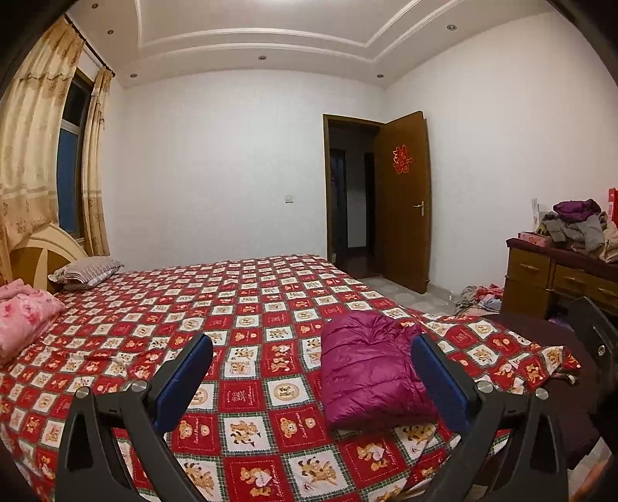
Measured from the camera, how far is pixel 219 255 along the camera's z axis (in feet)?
7.602

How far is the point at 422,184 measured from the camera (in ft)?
7.229

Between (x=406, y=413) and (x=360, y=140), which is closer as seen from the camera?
(x=406, y=413)

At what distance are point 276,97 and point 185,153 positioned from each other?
1.157 metres

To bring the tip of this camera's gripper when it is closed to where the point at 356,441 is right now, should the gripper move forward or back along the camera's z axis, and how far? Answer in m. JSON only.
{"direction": "forward", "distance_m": 0.170}

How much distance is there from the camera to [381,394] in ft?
1.048

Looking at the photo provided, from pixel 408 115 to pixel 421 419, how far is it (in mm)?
2778

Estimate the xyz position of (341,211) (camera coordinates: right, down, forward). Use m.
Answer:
(0.460, -0.800, 3.518)

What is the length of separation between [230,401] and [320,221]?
2391 mm

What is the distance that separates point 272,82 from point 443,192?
2216 millimetres

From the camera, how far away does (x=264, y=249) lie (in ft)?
8.142

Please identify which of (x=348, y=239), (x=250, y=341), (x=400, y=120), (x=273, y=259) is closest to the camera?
(x=250, y=341)

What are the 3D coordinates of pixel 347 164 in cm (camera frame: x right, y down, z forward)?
(55.2, -151.3, 333.5)

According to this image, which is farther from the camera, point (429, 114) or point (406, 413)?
point (429, 114)

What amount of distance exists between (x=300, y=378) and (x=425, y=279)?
233.0cm

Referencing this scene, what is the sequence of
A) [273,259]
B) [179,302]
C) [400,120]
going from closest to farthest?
[179,302] < [273,259] < [400,120]

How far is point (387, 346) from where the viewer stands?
453mm

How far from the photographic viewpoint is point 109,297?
91.9cm

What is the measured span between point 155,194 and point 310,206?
5.506ft

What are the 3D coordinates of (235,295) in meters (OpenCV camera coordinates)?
(-0.318, 0.130, 0.967)

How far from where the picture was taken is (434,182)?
212.5 centimetres

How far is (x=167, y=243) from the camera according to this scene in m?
2.090

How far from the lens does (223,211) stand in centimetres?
224.7

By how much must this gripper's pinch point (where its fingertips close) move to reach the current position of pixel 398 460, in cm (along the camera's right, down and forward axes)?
(13.3, 26.5, 12.2)

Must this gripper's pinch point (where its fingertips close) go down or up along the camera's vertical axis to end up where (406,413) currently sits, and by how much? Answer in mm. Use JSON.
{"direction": "down", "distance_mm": 203}

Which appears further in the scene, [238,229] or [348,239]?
[348,239]

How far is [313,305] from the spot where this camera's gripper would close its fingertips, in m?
0.734
